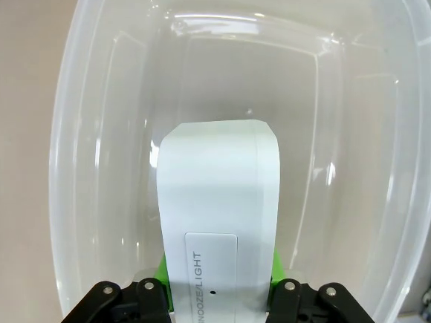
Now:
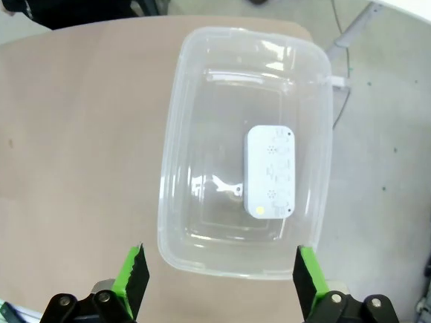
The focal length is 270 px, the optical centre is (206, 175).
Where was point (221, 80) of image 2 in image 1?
[201, 31]
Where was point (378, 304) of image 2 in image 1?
on the gripper
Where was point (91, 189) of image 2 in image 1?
[2, 230]
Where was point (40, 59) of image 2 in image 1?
out of view
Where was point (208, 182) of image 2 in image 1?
hidden
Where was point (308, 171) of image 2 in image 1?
[357, 207]
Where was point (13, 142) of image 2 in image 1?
out of view
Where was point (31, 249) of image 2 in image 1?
out of view
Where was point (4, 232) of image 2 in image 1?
out of view
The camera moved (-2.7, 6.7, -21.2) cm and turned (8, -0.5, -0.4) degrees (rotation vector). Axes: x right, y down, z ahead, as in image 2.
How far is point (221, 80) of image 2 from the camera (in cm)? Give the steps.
In image 1: (201, 31)
Lens distortion: too large to triangulate
Depth by eye ≈ 43.3 cm
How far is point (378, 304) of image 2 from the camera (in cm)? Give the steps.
In image 1: it moves with the camera, so can't triangulate
Depth by eye ≈ 7.9 cm
